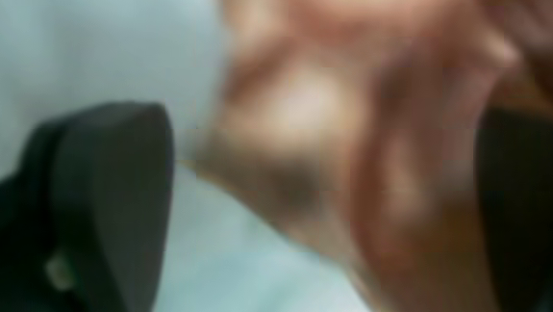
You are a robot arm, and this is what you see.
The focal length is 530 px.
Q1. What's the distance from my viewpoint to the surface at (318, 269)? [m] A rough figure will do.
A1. Close to 0.22 m.

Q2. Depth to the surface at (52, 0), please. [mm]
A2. It's about 268 mm away.

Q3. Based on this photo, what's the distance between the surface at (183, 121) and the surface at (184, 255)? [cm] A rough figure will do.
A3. The distance is about 6 cm.

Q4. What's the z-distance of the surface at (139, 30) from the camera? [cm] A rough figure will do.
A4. I'd estimate 25 cm.

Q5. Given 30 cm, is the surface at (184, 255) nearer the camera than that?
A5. yes

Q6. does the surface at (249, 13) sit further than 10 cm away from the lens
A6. yes

